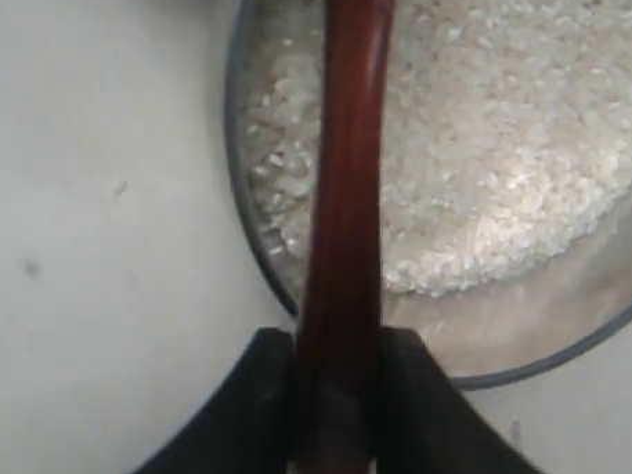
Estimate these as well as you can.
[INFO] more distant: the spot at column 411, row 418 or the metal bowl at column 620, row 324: The metal bowl at column 620, row 324.
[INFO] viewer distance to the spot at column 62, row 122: 16.6 centimeters.
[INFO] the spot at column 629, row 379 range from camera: 28.3 centimeters.
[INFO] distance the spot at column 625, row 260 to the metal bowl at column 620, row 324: 1.8 centimeters.
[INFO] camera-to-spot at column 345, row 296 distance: 9.7 centimeters.
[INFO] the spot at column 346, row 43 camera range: 9.0 centimeters.
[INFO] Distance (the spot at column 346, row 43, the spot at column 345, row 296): 3.5 centimeters.
